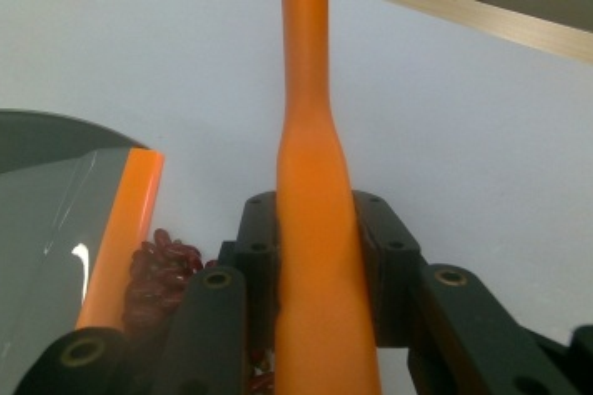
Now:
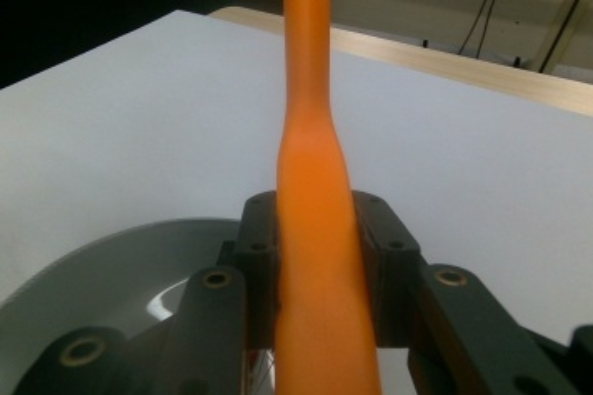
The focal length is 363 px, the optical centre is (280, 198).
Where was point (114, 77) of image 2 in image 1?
out of view
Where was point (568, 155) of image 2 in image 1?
[440, 61]
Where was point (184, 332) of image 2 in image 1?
on the gripper
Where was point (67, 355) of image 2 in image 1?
on the gripper
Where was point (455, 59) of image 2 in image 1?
out of view
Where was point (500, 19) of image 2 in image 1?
out of view
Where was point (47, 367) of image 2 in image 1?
on the gripper
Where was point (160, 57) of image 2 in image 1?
out of view
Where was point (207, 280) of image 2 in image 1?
on the gripper
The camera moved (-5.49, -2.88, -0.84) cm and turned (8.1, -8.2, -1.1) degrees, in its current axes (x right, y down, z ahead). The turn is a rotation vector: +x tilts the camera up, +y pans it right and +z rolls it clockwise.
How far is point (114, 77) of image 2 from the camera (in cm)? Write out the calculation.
Match in image 1: out of view, so can't triangulate
Estimated depth ≈ 38.0 cm
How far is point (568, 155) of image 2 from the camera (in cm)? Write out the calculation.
Match in image 1: (440, 61)
Lens distortion: small
Without the rotation = (440, 61) rotated by (-8.1, 8.2, 1.1) degrees = (500, 113)
Disparity in x = 500 - 568 = -68 px
Pixels from centre = 500 - 280 = 220 px
Depth = (focal length * move right - pixels from centre * move ahead) / disparity = (363 * (-5.49) - 220 * (-0.84)) / (-68) = (-1992.87 - (-184.8)) / (-68) = -1808.07 / (-68) = 26.6 cm
